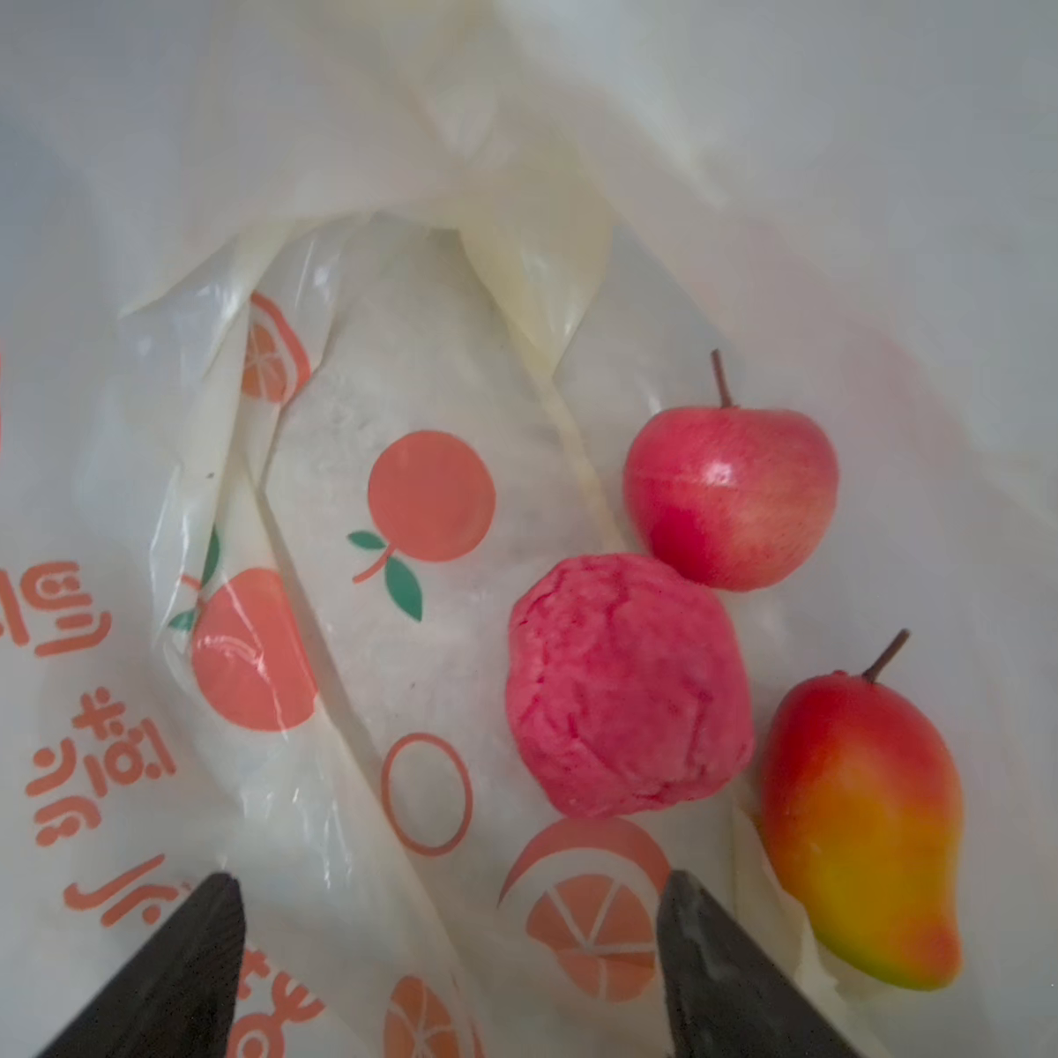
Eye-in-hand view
- Report the depth value at the pink wrinkly fruit at x=626, y=687. Tell me briefly.
- Around 14.6 cm.
- Find the distance between the red round fruit at x=732, y=498 and the pink wrinkly fruit at x=626, y=687. Tell me briefly.
- Somewhere around 8.4 cm.
- How far does the camera sit from the red-yellow oval fruit at x=863, y=823? Tell me briefly.
- That's 18.3 cm.
- Do you know how wide the pink wrinkly fruit at x=626, y=687 is? Tell me briefly.
- Around 6.2 cm, I'd say.
